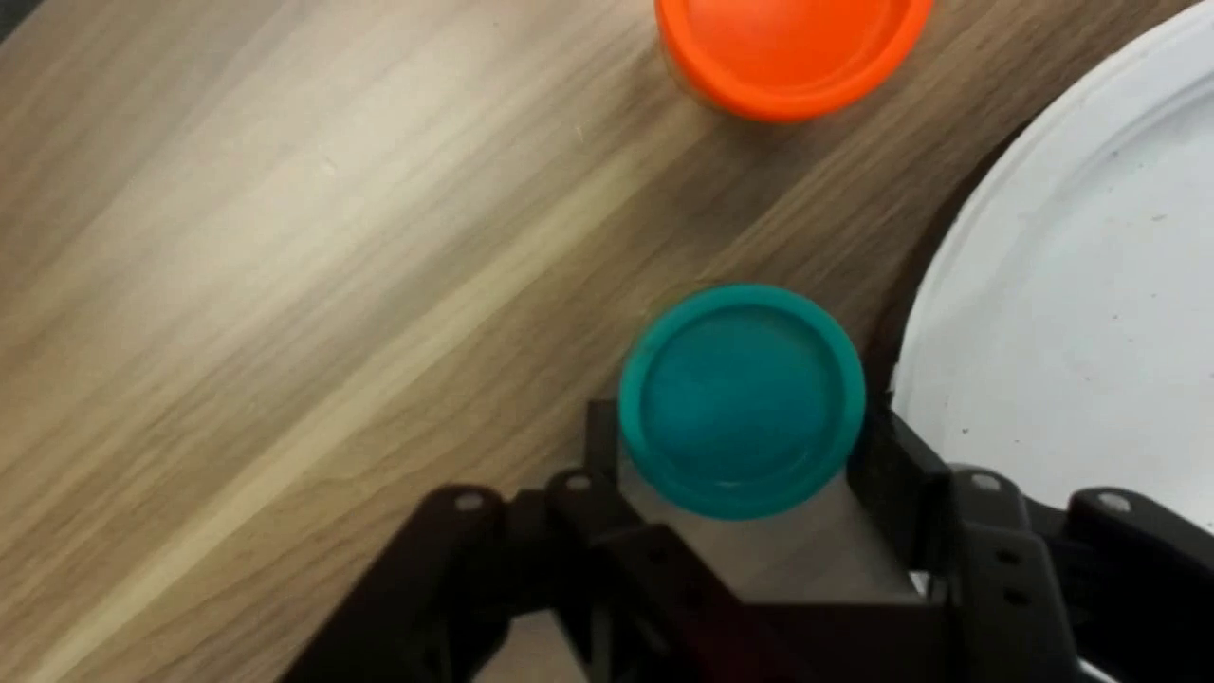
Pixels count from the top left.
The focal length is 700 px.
1. Is a gripper opening of 3 cm wide enough to fit around the teal lid @ x=744, y=376? Yes or no?
No
2. State whether the round white plate @ x=1056, y=371 lies to the right or left of the teal lid @ x=744, y=376 as seen in the image.
Right
